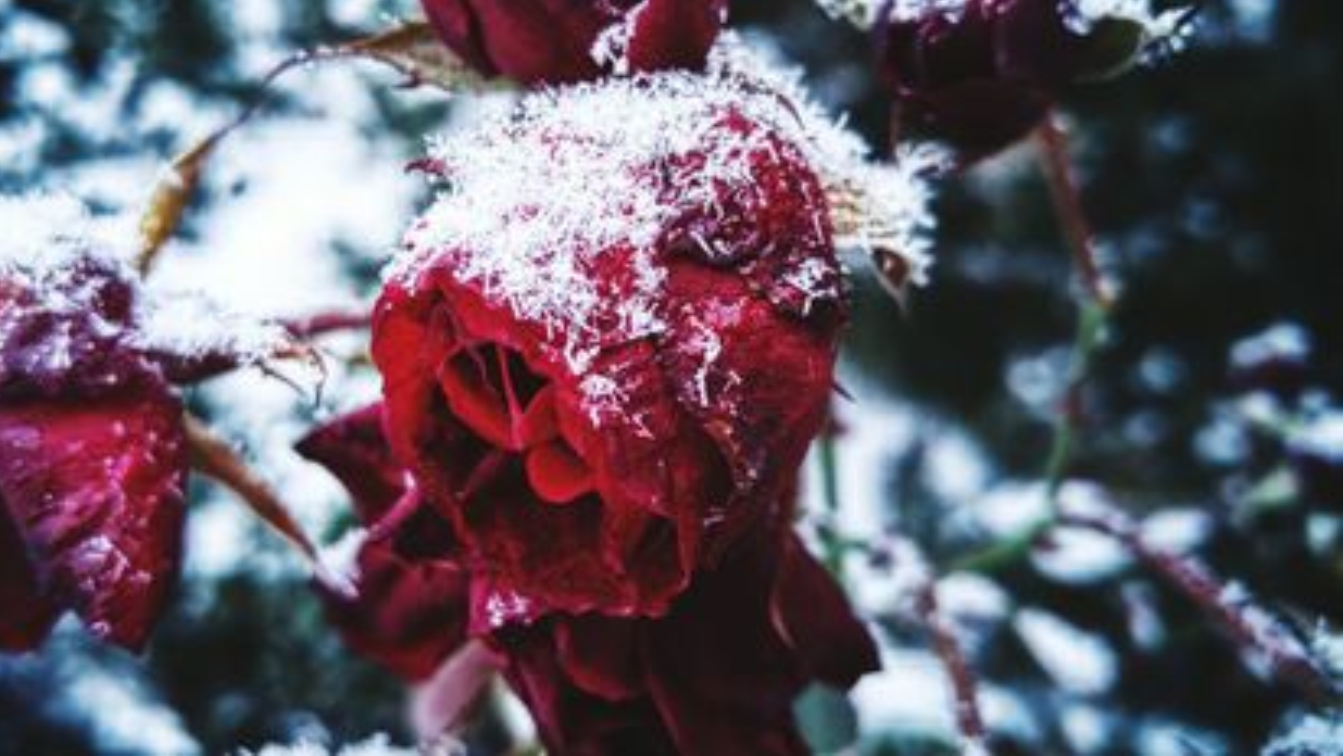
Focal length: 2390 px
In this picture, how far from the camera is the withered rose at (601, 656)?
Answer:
It's 22.9 centimetres away.
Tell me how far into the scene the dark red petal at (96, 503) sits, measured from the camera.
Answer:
It's 22.9 centimetres away.
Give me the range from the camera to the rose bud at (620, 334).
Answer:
Maybe 20.5 centimetres.
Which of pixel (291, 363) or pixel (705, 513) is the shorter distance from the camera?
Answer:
I'd say pixel (705, 513).
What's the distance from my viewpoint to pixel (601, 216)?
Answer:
That's 21.2 centimetres.
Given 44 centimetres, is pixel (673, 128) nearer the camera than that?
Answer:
Yes
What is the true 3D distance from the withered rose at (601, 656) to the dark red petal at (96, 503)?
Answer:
Just about 5.1 centimetres.
